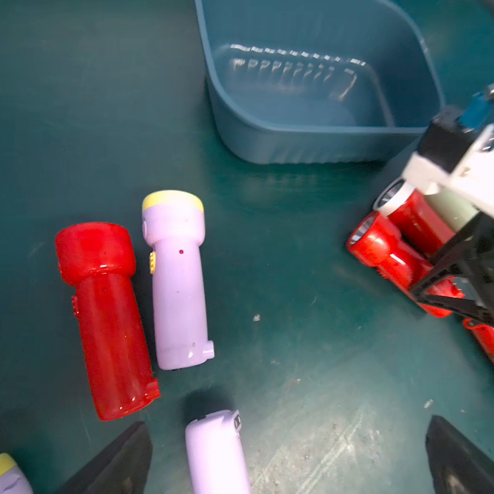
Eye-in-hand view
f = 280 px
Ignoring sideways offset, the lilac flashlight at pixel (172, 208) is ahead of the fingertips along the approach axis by 4.9 inches.
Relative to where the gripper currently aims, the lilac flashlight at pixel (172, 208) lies 3.2 inches to the left and 1.1 inches up.
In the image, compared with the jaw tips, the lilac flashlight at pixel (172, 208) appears higher.
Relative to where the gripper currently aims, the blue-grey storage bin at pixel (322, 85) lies 1.6 inches to the right and 4.4 inches up.
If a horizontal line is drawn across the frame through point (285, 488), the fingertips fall above it.
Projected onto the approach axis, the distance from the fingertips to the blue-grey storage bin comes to 12.3 inches.
